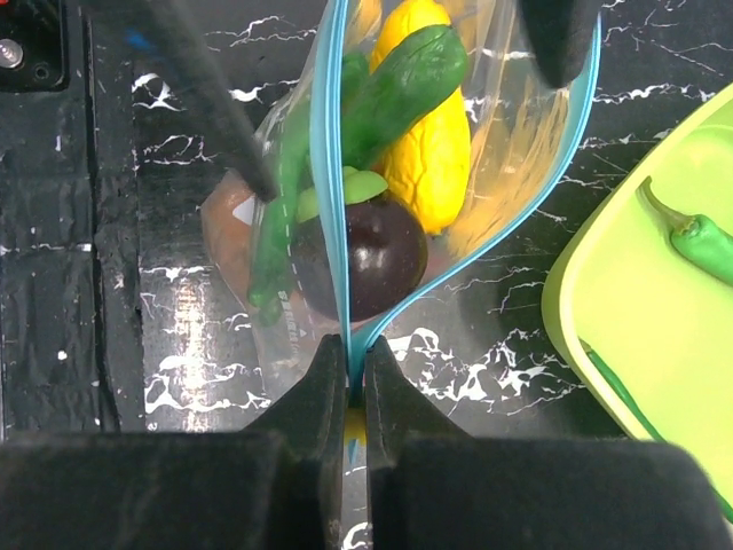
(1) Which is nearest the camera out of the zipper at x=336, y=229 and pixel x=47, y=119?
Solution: The zipper at x=336, y=229.
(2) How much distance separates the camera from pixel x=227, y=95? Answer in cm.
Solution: 9.6 cm.
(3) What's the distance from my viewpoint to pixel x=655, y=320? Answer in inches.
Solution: 15.8 in.
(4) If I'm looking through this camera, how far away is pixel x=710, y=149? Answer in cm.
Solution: 41.2 cm.
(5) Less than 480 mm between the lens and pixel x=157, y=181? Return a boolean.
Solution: True
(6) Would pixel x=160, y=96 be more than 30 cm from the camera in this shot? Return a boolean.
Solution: True
